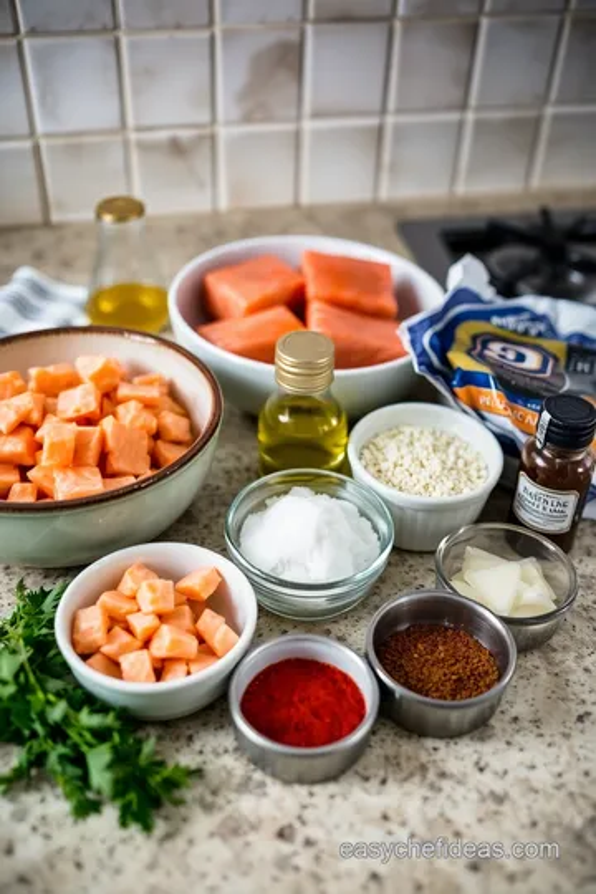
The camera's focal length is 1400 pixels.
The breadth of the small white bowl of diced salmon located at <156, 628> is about 111mm.
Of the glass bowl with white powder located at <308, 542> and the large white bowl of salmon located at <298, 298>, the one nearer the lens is the glass bowl with white powder.
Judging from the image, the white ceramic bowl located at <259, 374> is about 182mm long.
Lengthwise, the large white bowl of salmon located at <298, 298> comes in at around 187mm.
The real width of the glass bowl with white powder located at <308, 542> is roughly 98mm.
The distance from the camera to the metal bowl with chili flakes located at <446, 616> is 810mm.
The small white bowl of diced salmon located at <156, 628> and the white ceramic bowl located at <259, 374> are 219mm apart.
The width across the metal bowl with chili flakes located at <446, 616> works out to 80mm.
